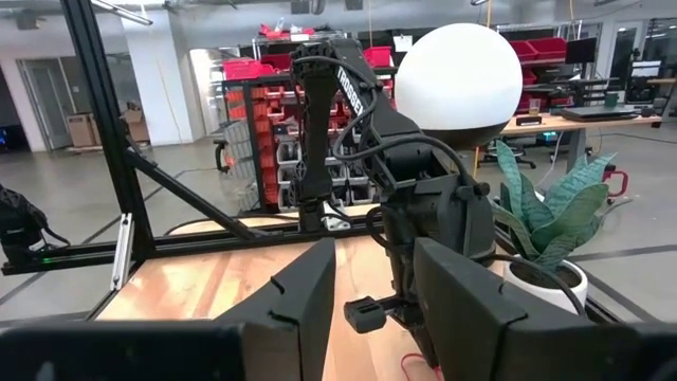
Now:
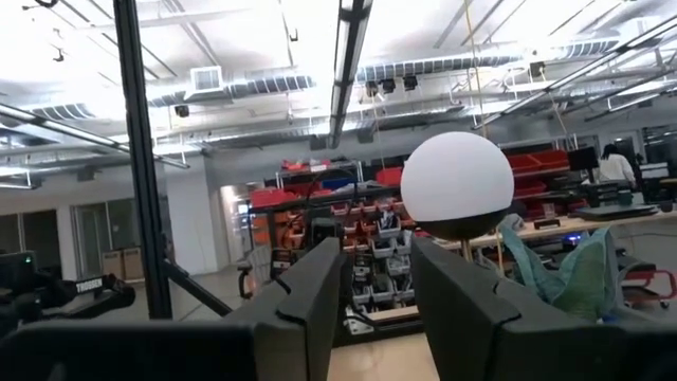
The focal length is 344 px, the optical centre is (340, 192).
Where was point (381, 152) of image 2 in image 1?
[369, 24]
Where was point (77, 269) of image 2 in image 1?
[41, 131]
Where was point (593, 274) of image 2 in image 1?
[587, 211]
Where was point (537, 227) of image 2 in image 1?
[519, 122]
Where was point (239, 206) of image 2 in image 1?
[212, 73]
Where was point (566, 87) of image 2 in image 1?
out of view
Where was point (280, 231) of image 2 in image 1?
[258, 107]
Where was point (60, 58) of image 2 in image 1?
out of view
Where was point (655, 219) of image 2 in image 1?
[631, 123]
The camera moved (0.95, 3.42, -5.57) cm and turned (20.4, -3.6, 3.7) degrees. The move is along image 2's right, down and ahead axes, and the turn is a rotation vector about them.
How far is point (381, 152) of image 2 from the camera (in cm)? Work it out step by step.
Same point in image 1: (369, 24)
Lens distortion: small
With the camera's turn undone = (369, 24) rotated by (-20.4, 3.6, -3.7) degrees = (381, 156)
Parallax in y = 156 − 152 = 4 px, too small to triangulate
Depth by eye ≈ 510.3 cm
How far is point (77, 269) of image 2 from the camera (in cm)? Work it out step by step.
Same point in image 1: (41, 131)
Lens distortion: small
With the camera's turn undone = (41, 131) rotated by (-20.4, 3.6, -3.7) degrees = (75, 273)
Parallax in y = 273 − 269 = 4 px, too small to triangulate
Depth by eye ≈ 490.1 cm
